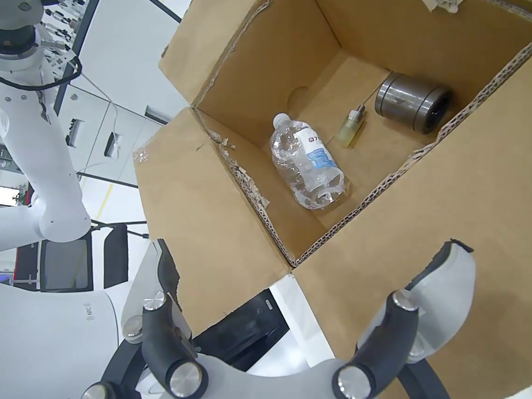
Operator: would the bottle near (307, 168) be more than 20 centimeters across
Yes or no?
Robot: No
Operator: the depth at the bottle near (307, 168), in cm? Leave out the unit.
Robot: 33.8
